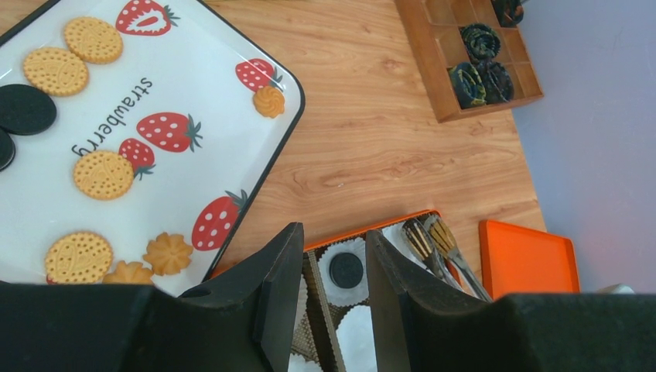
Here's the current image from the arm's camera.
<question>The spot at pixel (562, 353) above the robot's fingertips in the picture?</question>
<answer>no</answer>
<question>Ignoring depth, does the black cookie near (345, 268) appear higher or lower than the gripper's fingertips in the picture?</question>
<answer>lower</answer>
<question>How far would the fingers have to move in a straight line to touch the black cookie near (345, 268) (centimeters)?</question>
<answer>approx. 29.0 cm</answer>
